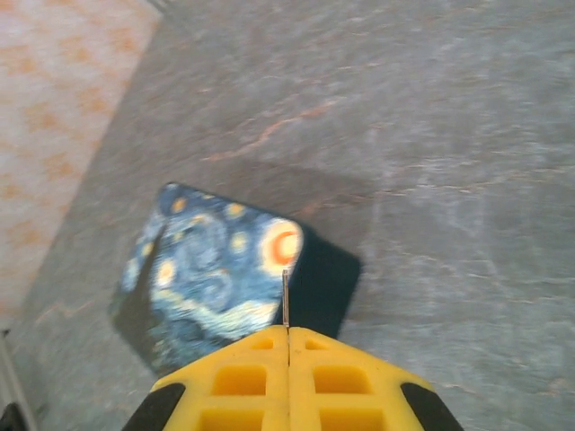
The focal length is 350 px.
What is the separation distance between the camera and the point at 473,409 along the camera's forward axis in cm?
18.3

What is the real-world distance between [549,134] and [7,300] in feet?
2.769

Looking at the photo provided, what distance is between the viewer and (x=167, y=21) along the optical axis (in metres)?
0.672

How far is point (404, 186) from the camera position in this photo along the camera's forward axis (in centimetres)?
25.2

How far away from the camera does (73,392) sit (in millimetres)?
422

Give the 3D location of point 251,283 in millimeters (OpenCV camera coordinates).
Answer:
(-24, 42, 206)

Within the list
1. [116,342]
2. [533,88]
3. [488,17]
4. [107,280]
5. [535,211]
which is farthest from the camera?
[107,280]

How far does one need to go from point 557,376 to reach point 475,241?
3.04 inches

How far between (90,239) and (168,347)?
39.0 centimetres

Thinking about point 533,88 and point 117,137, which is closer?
point 533,88

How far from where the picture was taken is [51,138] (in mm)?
655

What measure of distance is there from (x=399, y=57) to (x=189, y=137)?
0.930 feet

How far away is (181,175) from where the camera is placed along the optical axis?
1.449ft

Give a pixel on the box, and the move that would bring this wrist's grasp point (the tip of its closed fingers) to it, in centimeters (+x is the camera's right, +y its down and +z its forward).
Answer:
(216, 270), offset (-4.9, 0.3, 13.5)

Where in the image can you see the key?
(286, 297)

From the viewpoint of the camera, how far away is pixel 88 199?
0.602 metres

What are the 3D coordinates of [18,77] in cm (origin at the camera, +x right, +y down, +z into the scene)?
(-47.4, -23.5, 60.5)

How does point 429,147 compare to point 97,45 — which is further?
point 97,45

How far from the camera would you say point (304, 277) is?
0.651 feet
